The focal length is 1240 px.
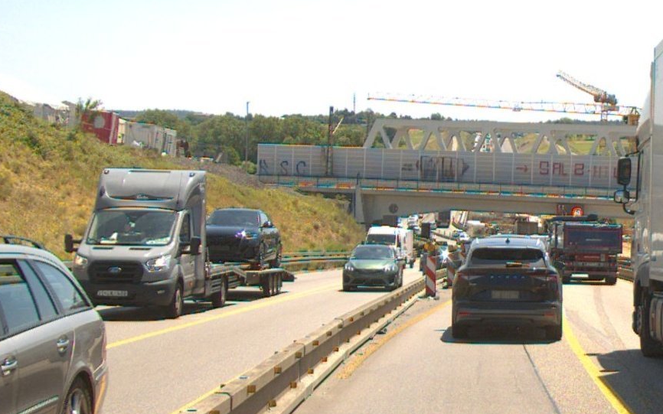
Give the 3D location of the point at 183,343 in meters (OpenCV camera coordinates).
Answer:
(-2.17, 1.95, 18.80)

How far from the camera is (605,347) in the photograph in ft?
60.7

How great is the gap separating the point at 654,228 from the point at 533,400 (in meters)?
4.40

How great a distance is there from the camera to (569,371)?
14878 millimetres

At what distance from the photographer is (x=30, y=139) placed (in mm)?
57510

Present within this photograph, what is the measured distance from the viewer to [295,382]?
37.1 feet

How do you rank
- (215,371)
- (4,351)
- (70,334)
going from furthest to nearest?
(215,371) > (70,334) > (4,351)

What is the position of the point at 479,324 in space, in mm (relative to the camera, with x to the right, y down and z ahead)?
(2275, 1723, 18979)

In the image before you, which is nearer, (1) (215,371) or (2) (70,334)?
(2) (70,334)

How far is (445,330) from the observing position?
21.8m

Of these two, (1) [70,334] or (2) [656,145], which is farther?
(2) [656,145]

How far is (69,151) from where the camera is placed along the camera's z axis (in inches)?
2387

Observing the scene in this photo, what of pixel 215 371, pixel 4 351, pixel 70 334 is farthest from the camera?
pixel 215 371

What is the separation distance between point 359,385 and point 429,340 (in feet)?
21.4

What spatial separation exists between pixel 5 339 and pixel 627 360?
35.9 ft

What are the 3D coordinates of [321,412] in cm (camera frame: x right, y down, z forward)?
(-9, 176, 1120)

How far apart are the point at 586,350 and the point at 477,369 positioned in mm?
3457

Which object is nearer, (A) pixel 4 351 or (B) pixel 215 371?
(A) pixel 4 351

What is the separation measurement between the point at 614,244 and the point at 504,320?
33.7m

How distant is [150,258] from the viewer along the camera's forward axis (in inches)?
972

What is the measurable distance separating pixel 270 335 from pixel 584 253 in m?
33.7

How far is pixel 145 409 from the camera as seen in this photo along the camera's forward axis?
11.4 metres

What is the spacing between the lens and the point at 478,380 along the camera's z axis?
13874 millimetres
